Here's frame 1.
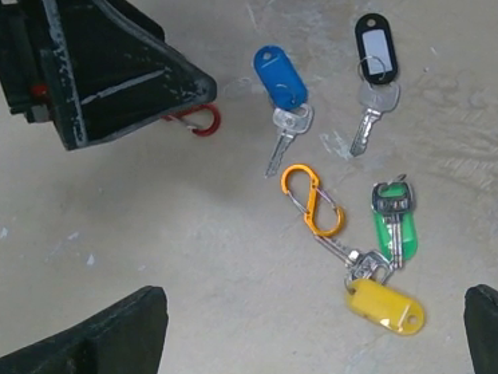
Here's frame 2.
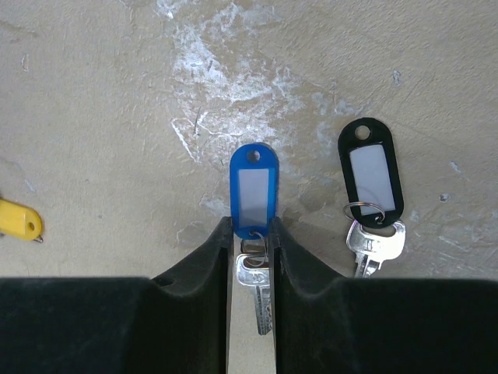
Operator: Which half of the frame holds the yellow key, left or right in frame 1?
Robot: Right
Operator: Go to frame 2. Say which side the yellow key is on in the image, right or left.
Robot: Left
